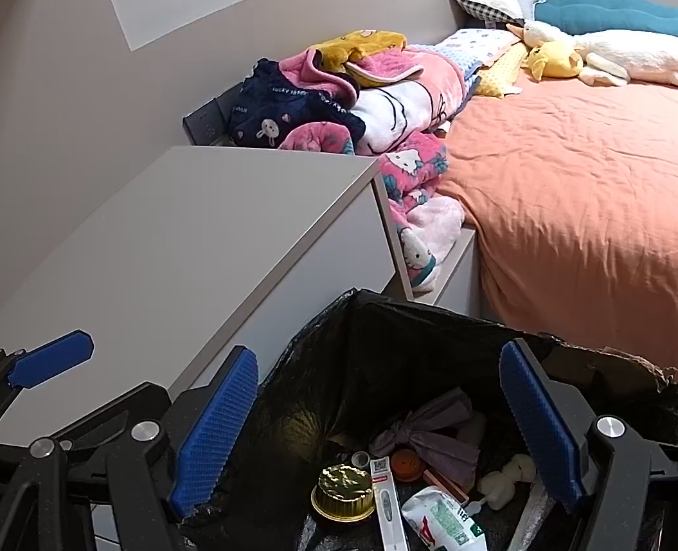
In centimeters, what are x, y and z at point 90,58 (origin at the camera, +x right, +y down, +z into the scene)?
(-46.4, -37.3, 52.7)

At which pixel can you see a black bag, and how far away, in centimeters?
(313, 348), 41.8 centimeters

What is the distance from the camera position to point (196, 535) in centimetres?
29.7

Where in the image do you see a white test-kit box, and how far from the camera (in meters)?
(391,519), 0.409 meters

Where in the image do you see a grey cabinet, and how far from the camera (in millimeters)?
[197,252], 417 millimeters

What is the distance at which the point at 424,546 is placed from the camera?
387mm

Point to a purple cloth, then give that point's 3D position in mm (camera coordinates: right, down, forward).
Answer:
(435,435), at (115, 201, 452)

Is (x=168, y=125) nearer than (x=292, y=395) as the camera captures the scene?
No

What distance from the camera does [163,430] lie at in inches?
3.22

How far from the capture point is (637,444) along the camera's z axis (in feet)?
0.208

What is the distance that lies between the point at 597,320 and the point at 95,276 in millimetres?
900

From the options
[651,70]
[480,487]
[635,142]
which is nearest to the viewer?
[480,487]

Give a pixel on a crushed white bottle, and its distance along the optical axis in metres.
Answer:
(451, 532), 0.361 metres

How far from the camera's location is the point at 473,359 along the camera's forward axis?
0.383 m

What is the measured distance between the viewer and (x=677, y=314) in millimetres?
562

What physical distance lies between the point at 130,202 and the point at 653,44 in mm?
1648

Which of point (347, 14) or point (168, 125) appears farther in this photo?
point (347, 14)

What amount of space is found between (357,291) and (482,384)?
17.7cm

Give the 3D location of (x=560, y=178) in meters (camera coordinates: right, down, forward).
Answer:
(0.490, -0.212, 0.758)

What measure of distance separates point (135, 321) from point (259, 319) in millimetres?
137

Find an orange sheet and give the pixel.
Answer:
[666, 213]

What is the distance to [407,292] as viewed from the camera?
0.593 m

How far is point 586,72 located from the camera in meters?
1.034
